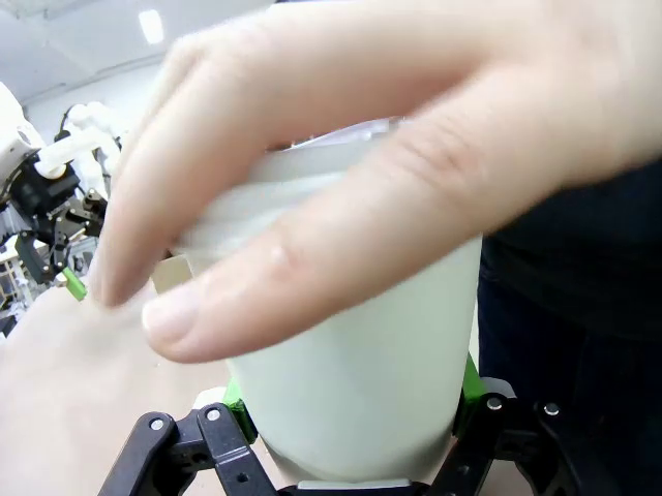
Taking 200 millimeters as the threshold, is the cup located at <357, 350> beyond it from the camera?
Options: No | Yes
No
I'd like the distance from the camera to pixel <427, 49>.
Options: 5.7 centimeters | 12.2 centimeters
5.7 centimeters
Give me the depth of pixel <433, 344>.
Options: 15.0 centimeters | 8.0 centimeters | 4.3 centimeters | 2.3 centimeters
8.0 centimeters
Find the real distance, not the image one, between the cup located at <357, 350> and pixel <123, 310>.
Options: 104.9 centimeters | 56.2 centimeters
56.2 centimeters
